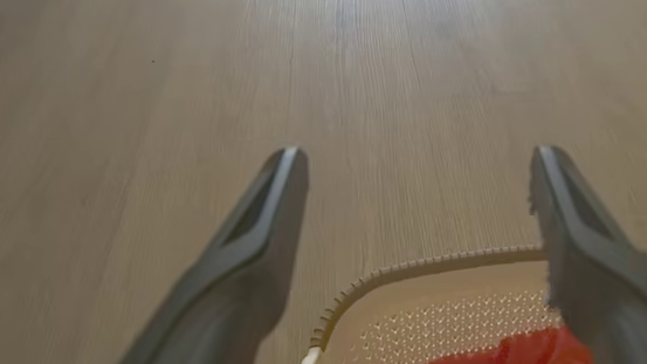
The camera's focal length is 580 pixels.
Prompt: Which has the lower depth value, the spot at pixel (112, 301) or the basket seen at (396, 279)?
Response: basket seen at (396, 279)

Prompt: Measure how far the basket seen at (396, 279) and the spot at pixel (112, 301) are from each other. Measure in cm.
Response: 34.7

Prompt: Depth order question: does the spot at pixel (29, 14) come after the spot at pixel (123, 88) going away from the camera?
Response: Yes

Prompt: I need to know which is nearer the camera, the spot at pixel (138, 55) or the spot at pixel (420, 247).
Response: spot at pixel (420, 247)

